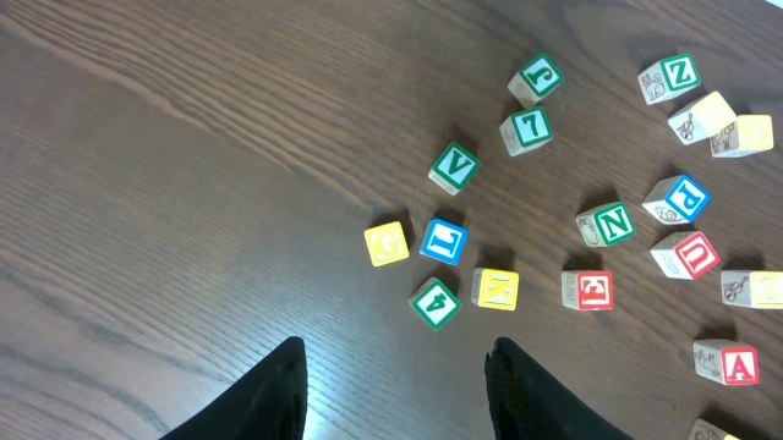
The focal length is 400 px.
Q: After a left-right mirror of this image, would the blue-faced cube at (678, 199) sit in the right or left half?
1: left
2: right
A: 1
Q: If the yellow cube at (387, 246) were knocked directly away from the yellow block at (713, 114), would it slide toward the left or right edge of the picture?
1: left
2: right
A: 1
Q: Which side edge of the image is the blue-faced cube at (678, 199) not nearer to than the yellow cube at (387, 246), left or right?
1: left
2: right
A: 1
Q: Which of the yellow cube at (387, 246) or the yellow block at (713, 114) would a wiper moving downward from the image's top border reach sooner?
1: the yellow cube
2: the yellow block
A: 2
